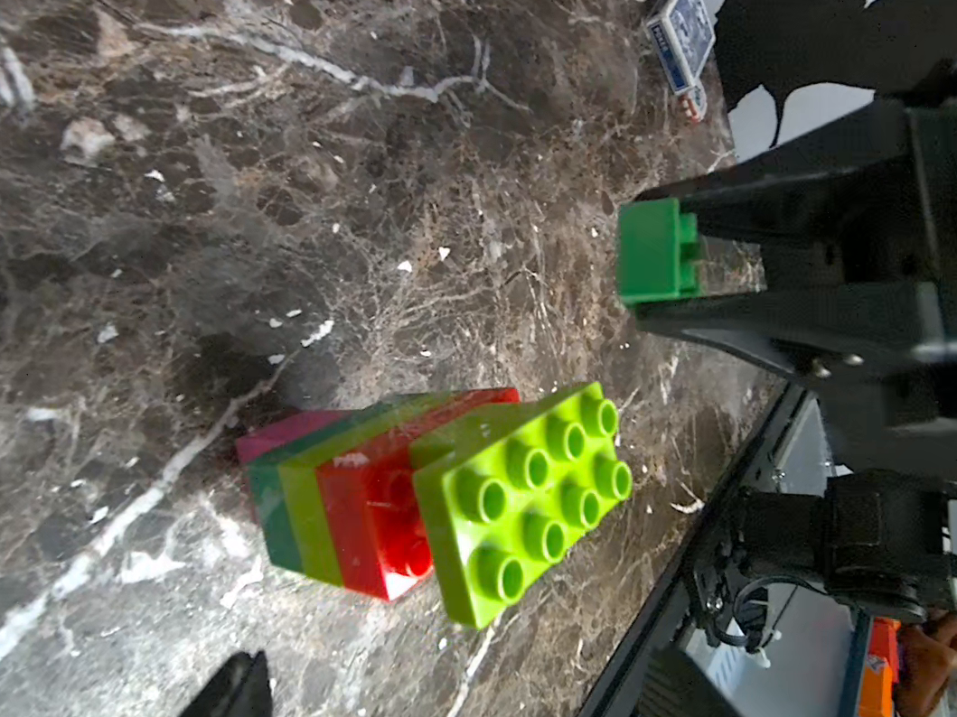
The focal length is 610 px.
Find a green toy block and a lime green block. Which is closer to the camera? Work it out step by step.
Green toy block: at (657, 235), depth ≈ 19.9 cm
Lime green block: at (302, 498), depth ≈ 16.2 cm
Compare the depths: 16.2 < 19.9
Closer to the camera: lime green block
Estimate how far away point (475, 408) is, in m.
0.17
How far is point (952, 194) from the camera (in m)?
0.17
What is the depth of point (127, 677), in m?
0.19
